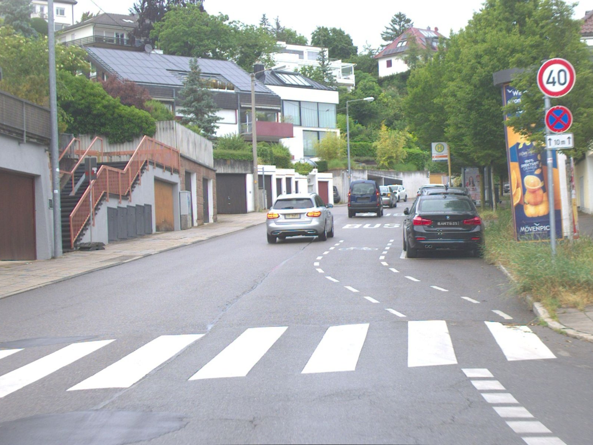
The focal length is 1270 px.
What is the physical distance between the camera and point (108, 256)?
33710 millimetres

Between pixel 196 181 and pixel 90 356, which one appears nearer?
pixel 90 356

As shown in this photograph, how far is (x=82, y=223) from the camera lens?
36010mm

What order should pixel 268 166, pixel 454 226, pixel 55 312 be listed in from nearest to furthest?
1. pixel 55 312
2. pixel 454 226
3. pixel 268 166

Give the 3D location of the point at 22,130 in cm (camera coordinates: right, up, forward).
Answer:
(-683, 228, 3170)

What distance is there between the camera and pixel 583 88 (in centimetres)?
1925

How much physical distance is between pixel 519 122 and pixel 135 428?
1855 centimetres

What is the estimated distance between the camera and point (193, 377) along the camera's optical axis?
12159mm

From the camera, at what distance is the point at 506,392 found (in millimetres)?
10975

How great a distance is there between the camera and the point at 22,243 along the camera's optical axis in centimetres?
3208

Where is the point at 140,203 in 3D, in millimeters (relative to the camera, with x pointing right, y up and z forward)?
(-5246, 624, 42870)

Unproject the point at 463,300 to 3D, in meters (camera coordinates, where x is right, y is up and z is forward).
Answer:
(2.58, -1.20, 19.65)

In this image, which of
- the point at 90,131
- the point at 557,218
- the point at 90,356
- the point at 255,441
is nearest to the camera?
the point at 255,441

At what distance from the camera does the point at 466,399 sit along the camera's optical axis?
1064 centimetres

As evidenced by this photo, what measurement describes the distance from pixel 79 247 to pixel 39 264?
5919mm

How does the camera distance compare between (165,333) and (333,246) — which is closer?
(165,333)

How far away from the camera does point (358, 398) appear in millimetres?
10767

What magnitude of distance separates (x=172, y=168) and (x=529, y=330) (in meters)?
33.6

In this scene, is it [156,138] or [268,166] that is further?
[268,166]

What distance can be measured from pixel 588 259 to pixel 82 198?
22.1 meters

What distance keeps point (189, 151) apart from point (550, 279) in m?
35.2

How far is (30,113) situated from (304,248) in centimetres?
804

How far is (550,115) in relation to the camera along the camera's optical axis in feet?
73.7
